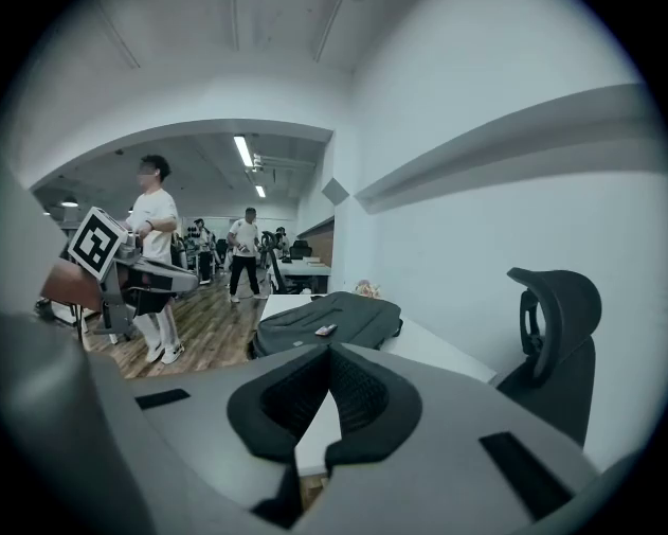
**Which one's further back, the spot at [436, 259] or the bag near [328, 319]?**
the spot at [436, 259]

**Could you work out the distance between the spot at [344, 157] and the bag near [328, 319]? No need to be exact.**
51 inches

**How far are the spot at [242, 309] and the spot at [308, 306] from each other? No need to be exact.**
84 inches

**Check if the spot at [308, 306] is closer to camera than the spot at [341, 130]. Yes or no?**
yes

